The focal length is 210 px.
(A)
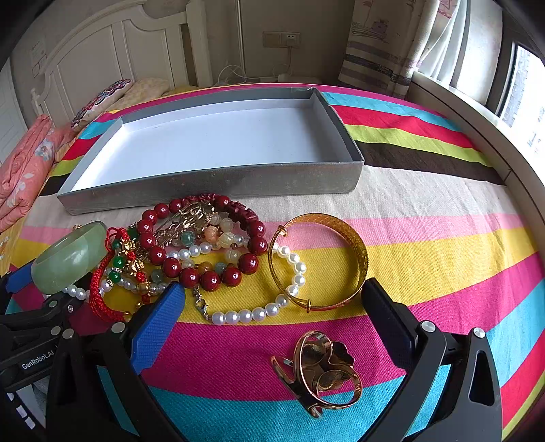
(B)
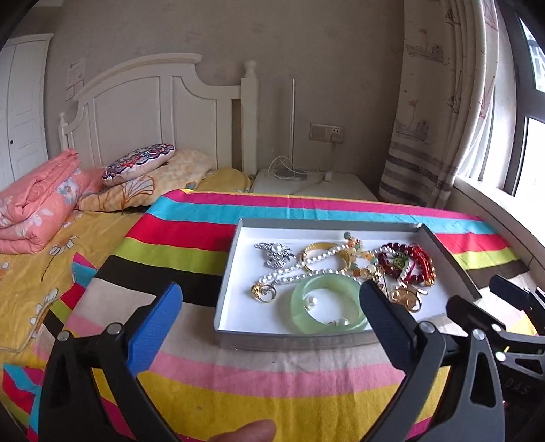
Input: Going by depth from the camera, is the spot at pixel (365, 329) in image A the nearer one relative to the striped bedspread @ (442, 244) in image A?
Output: yes
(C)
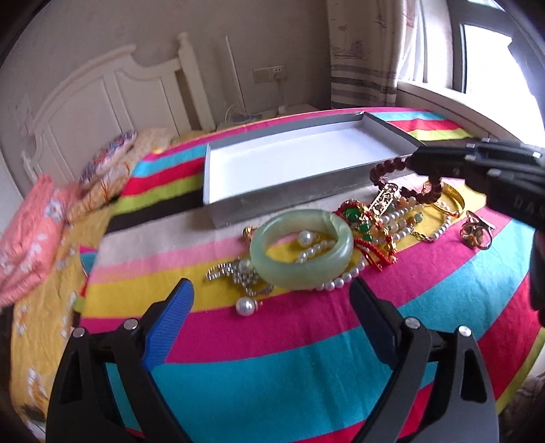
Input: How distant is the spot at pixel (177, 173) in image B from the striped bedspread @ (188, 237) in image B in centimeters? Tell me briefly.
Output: Best guess: 60.3 centimetres.
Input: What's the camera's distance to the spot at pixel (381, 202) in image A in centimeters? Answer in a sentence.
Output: I'd estimate 15.2 centimetres.
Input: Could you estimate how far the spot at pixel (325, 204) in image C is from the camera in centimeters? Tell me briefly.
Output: Close to 20.7 centimetres.
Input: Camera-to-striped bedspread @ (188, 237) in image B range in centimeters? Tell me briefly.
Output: Roughly 29.2 centimetres from the viewpoint.
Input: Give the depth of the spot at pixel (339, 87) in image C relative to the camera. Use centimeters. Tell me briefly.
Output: Approximately 72.7 centimetres.
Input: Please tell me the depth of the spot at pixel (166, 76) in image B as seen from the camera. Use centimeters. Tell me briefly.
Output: Roughly 81.0 centimetres from the viewpoint.
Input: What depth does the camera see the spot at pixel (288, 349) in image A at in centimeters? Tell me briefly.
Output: Looks like 9.4 centimetres.
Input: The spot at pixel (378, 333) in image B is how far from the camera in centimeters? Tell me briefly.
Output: About 8.1 centimetres.
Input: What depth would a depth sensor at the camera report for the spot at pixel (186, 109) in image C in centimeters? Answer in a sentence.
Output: The camera is 89.9 centimetres from the spot at pixel (186, 109) in image C.
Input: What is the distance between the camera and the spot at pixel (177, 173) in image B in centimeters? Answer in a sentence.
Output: The spot at pixel (177, 173) in image B sits about 78.9 centimetres away.
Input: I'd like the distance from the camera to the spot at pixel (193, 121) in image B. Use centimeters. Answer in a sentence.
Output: Its depth is about 93.9 centimetres.
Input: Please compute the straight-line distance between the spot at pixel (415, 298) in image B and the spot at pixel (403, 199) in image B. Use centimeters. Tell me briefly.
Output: Roughly 69.1 centimetres.
